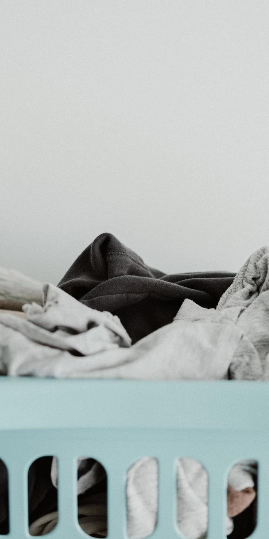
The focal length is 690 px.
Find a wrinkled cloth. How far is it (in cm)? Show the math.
Pixel: (136, 286)
Endpoints: (65, 273), (217, 300)
Size in the image = sqrt((217 - 65)**2 + (300 - 273)**2) = 154 px
True size ~ 25.0 cm
Depth = focal length * true size / size in the image = 690 * 25.0 / 154 = 112.0 cm
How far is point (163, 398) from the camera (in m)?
0.74
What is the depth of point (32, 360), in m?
0.80
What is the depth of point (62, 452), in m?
0.78
